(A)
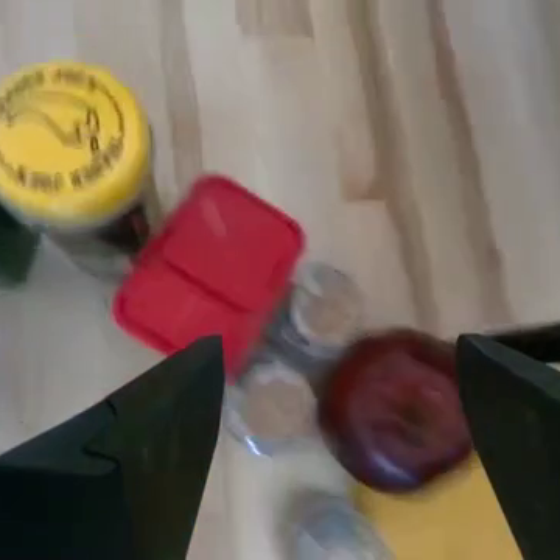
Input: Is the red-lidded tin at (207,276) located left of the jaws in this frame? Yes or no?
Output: yes
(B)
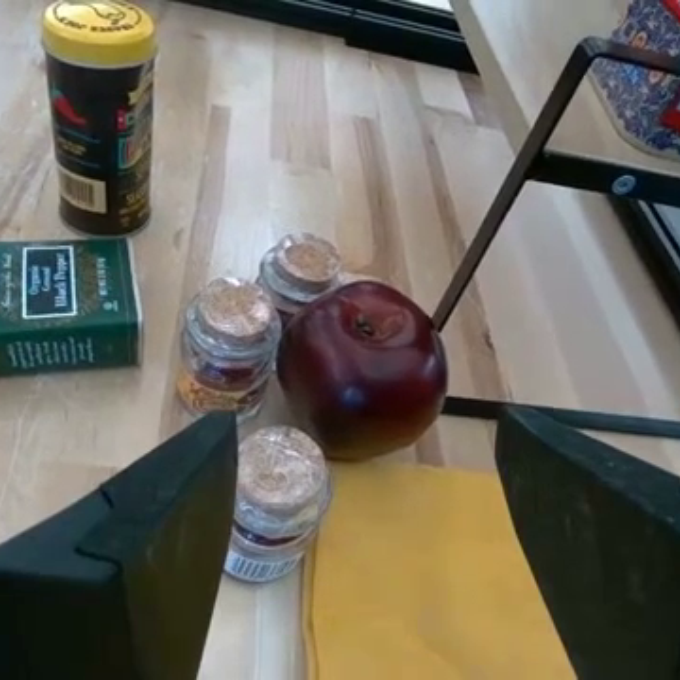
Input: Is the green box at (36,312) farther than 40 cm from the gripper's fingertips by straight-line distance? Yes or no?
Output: no
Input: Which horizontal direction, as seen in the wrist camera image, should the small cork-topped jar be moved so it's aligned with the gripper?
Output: right
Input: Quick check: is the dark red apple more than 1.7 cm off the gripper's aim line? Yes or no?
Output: yes
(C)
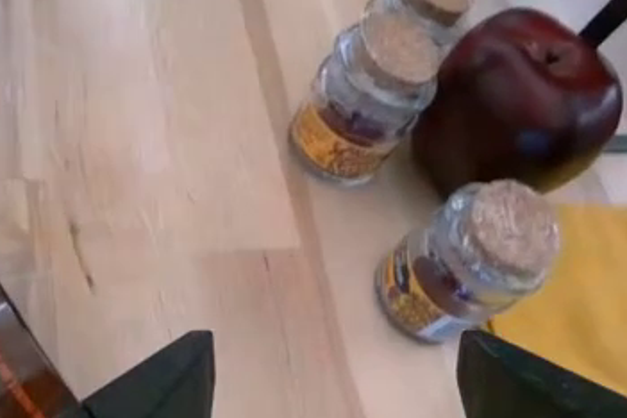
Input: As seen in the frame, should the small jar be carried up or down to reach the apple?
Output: up
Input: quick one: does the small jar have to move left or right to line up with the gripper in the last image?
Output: left
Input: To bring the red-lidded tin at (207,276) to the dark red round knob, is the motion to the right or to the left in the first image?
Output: right
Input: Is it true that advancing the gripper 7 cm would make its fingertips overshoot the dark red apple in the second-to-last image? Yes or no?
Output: no
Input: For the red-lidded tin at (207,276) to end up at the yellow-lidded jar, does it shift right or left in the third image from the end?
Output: left
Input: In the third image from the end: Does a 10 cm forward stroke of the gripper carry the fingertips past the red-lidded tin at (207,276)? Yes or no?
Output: yes
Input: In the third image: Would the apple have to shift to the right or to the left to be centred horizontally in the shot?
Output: left
